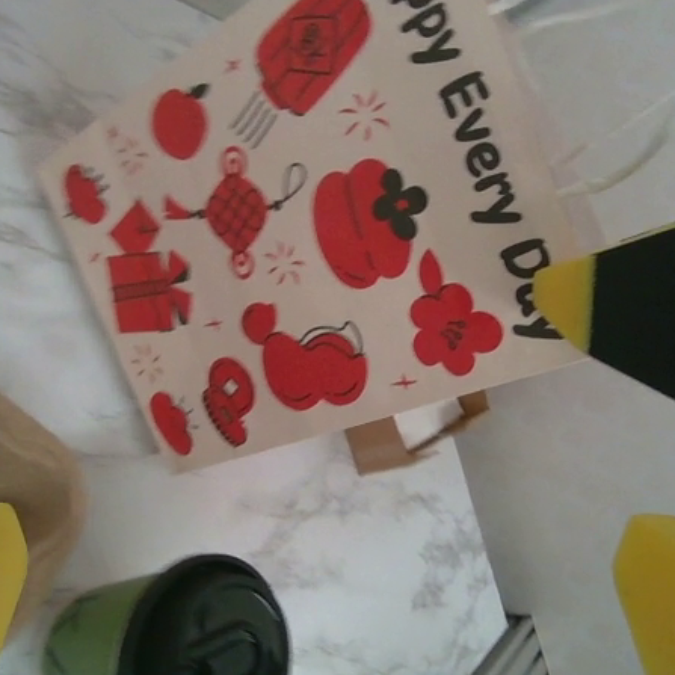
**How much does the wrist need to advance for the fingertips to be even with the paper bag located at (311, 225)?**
~0.208 meters.

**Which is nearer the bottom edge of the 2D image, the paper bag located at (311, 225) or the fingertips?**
The fingertips.

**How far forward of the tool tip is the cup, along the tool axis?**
~0.077 meters.

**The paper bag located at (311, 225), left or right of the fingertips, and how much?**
0.006 meters left.

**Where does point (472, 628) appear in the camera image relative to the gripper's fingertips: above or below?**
Below.

